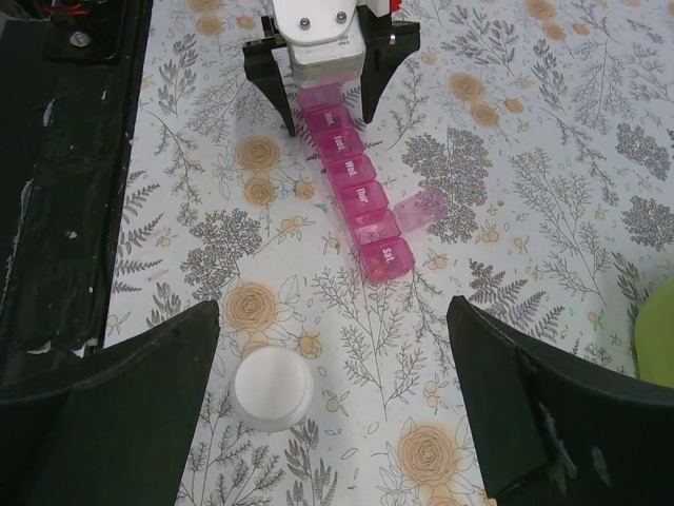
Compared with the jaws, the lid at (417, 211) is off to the right.
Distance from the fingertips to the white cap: 94 millimeters.
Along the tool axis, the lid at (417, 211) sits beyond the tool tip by 193 millimeters.
